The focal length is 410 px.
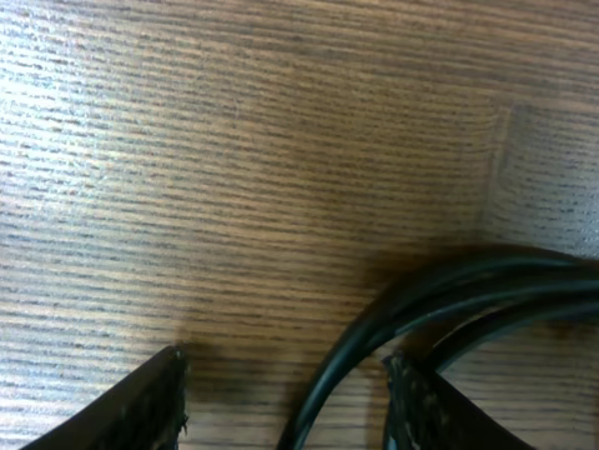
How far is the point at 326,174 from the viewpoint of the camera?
3.76 inches

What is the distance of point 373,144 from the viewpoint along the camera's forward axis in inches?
3.78

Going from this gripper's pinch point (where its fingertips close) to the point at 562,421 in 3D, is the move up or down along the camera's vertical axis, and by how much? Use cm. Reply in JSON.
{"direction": "down", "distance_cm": 2.3}

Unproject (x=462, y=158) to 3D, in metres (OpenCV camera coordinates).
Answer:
(0.040, -0.016, 0.100)

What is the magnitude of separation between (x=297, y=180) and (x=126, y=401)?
5.6 centimetres

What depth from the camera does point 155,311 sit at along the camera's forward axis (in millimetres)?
95

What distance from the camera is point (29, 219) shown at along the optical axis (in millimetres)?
88

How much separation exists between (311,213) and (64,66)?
6.2 centimetres

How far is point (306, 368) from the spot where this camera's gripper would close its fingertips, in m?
0.009

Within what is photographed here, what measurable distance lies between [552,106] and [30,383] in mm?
143

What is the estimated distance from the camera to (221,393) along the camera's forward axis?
0.101m

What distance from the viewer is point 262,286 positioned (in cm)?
9.8

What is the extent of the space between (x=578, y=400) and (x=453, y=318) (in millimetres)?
50

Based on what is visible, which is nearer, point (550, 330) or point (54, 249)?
point (54, 249)

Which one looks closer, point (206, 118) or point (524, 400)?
point (206, 118)

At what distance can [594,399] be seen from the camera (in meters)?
0.117

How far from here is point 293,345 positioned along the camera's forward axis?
0.102 metres

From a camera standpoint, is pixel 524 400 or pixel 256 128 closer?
pixel 256 128

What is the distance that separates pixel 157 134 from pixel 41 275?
41 millimetres

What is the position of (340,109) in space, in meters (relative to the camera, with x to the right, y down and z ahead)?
(0.009, -0.027, 0.093)

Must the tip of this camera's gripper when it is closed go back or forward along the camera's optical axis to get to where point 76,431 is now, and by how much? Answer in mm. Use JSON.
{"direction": "back", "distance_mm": 38}

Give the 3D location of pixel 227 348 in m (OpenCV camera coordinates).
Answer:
(-0.018, 0.030, 0.099)

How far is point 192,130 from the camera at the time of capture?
9.0 cm

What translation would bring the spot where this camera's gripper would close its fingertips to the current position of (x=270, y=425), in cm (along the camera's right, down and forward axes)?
(-0.5, 1.8, 0.9)
